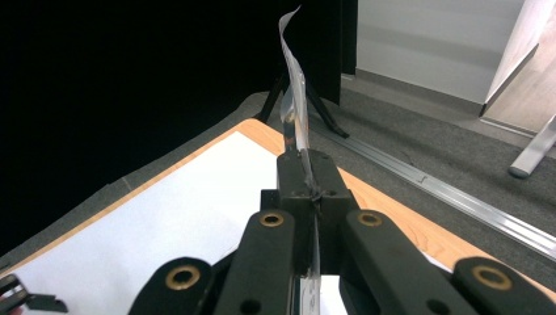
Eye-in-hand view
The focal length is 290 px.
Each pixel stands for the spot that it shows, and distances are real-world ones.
[request] Work out how far pixel (516, 242) is from pixel (60, 68). Tell me briefly.
[reply] Estimated: 5.7ft.
[request] Please report the distance between the lens and pixel (172, 91). Tell me briefly.
[reply] Around 4.3ft.
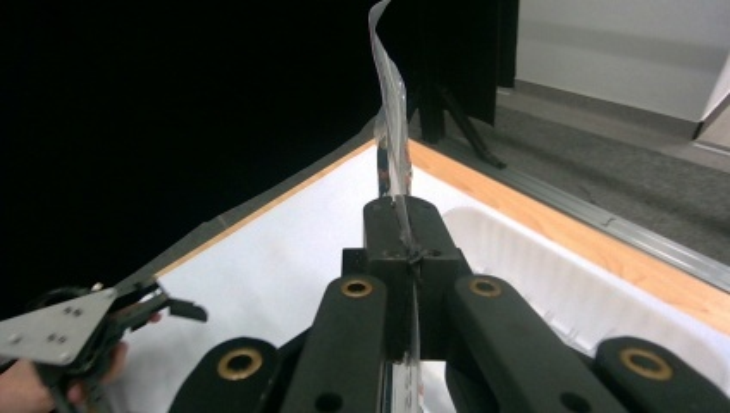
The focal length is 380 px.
[request] Work out how far pixel (598, 305) is from pixel (219, 255). Tell me briefly.
[reply] Estimated: 1.5ft.
[request] Please report the distance between the lens and pixel (148, 238). Tell me briefly.
[reply] Around 4.3ft.
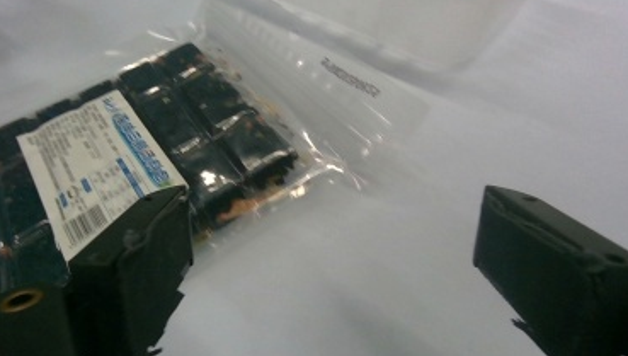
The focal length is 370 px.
[request] Work out how far pixel (244, 29) is from pixel (482, 74). Tell me briefly.
[reply] Estimated: 0.6ft.
[request] Please report the distance between the lens and pixel (482, 74). Tell me briefly.
[reply] Around 0.8ft.
